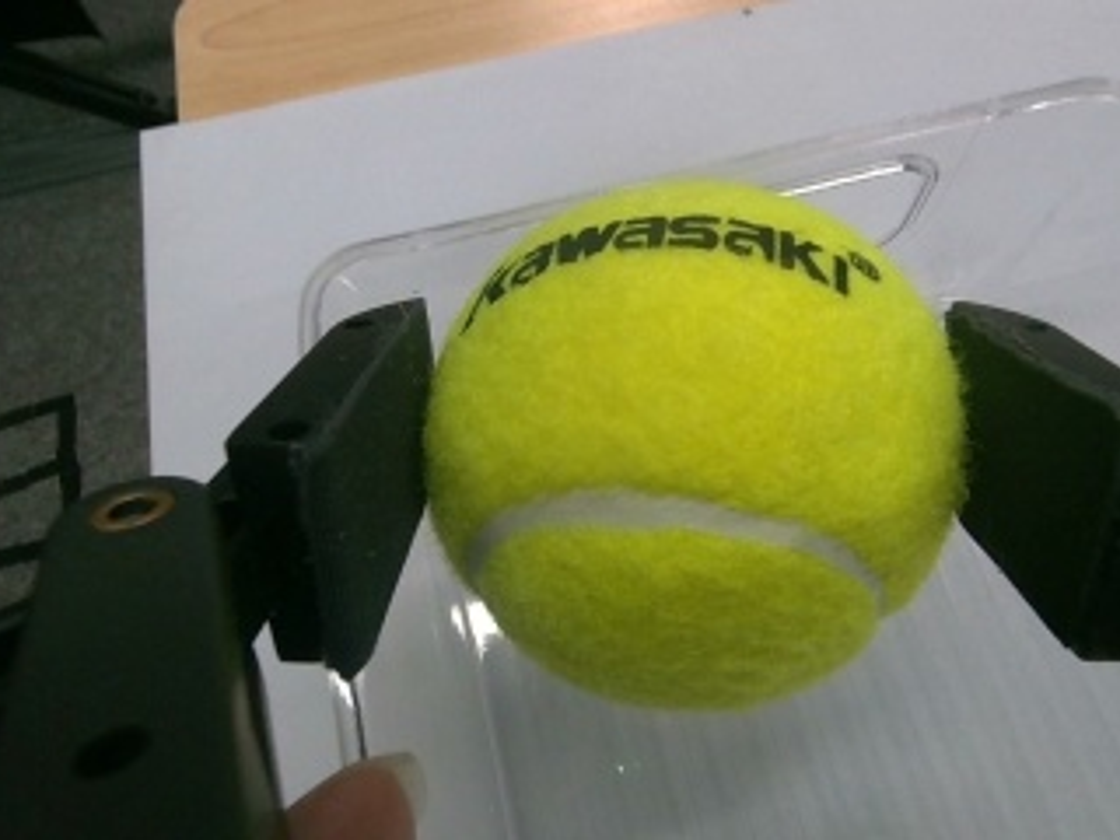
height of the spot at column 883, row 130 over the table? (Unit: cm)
0.0 centimetres.
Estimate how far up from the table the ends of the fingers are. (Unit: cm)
8.6 centimetres.
